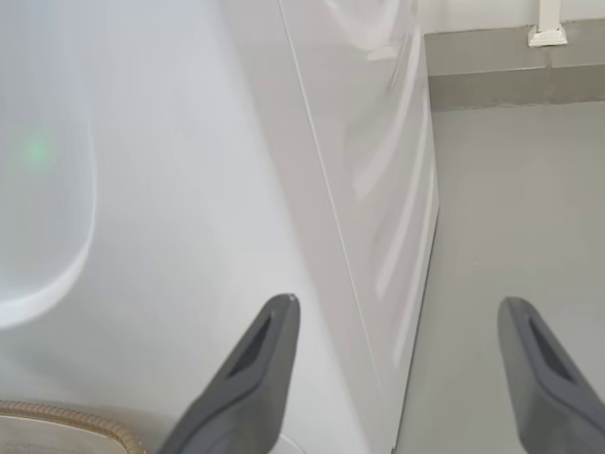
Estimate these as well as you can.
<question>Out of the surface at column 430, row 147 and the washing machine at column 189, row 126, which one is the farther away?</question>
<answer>surface at column 430, row 147</answer>
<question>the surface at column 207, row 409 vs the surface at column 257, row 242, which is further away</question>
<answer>surface at column 257, row 242</answer>
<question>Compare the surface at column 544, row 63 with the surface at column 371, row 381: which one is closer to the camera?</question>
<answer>surface at column 371, row 381</answer>
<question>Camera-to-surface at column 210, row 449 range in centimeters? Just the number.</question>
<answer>7.2</answer>
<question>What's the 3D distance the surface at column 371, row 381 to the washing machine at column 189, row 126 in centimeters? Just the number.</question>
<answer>22.6</answer>
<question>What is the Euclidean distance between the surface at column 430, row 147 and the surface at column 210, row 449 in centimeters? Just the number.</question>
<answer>58.3</answer>
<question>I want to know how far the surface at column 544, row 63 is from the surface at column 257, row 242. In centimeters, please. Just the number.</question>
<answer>79.8</answer>
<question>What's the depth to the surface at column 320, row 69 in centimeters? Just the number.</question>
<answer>26.6</answer>
